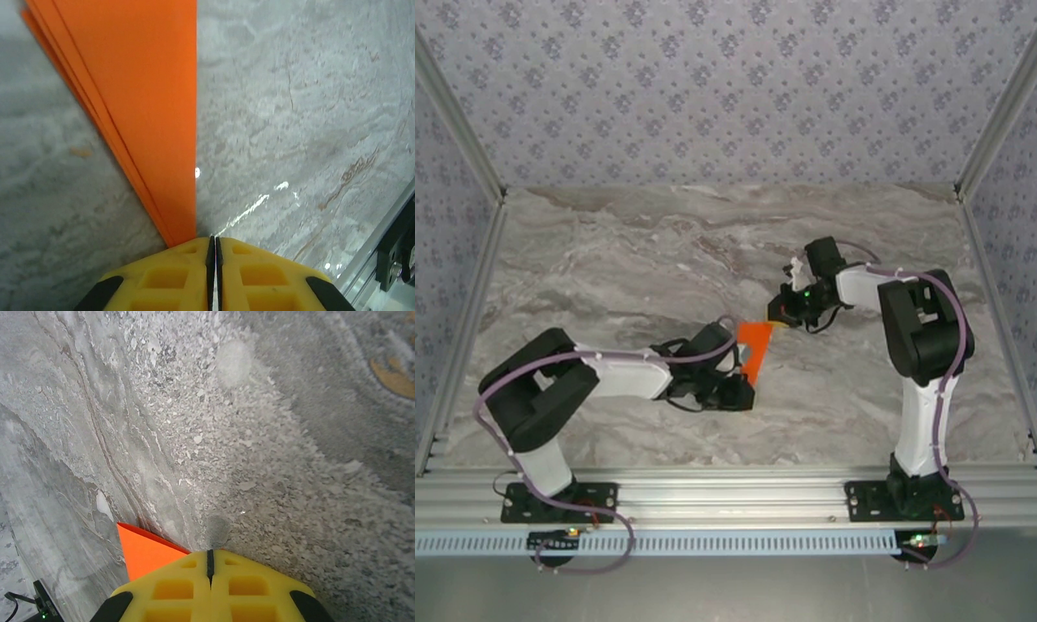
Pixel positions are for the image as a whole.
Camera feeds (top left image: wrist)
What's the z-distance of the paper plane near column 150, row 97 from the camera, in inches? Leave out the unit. 2.6
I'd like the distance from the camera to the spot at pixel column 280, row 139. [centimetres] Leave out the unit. 10.6
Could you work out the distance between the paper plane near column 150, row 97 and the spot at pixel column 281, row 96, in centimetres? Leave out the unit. 5.7
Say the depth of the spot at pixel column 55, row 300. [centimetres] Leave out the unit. 6.4
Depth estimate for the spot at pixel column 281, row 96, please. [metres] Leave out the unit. 0.100
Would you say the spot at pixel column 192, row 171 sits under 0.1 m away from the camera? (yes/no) yes
